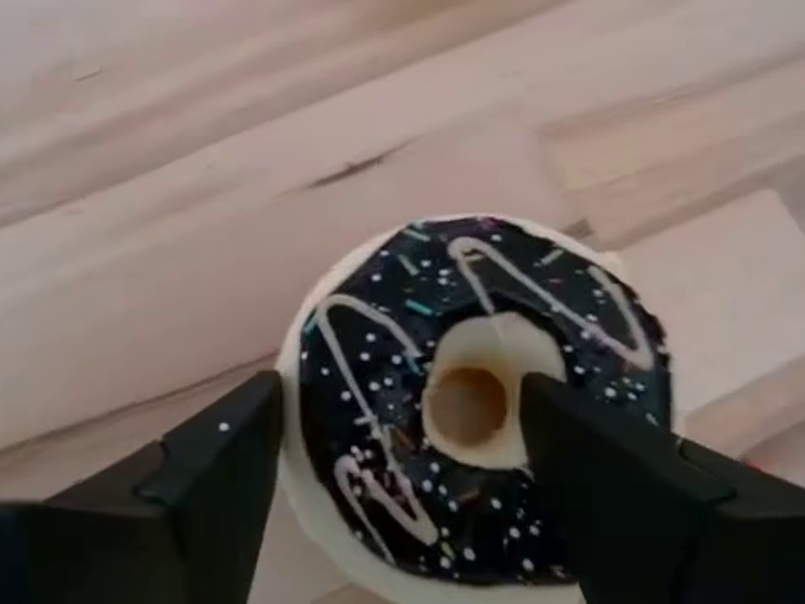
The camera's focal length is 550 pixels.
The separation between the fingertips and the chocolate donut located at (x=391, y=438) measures 0.01 metres.
